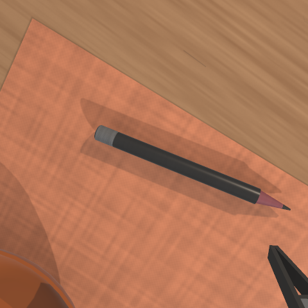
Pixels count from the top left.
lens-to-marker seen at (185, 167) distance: 10 inches
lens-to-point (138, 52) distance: 10 inches
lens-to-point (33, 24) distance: 10 inches
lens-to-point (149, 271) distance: 11 inches
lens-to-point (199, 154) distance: 10 inches
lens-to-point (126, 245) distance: 11 inches
